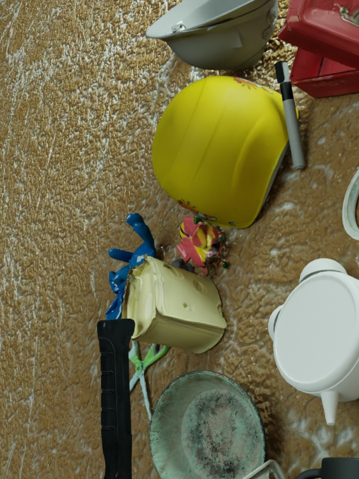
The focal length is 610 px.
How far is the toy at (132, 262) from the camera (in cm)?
97.5
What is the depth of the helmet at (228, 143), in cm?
85.1
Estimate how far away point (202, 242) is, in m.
0.839
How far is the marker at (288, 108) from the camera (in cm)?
78.2
